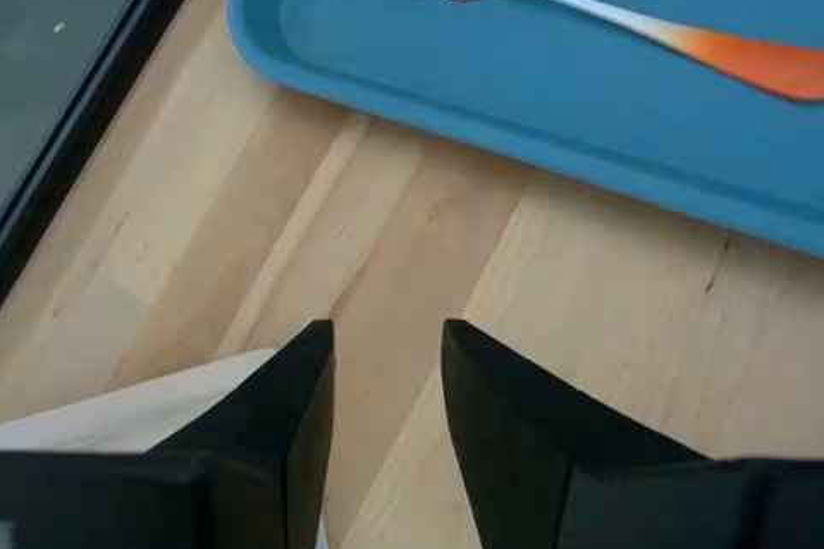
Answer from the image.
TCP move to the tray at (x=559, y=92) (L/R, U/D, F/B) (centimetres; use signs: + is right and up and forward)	8.7, 3.8, 15.3
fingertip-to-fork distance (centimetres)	20.6
